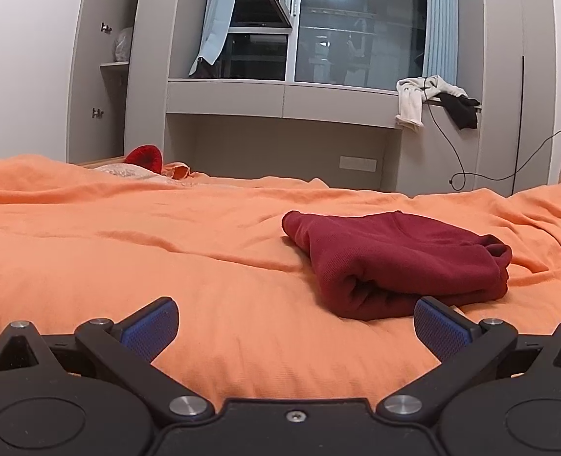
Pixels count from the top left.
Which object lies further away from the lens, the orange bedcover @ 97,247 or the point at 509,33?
The point at 509,33 is deeper.
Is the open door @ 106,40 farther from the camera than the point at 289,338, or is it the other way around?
I think the open door @ 106,40.
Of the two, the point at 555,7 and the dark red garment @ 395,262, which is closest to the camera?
The dark red garment @ 395,262 is nearer.
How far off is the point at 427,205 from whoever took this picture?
I'd say 79 centimeters.
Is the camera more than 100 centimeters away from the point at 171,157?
Yes.
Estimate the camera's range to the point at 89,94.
The camera is 204 centimeters from the point at 89,94.
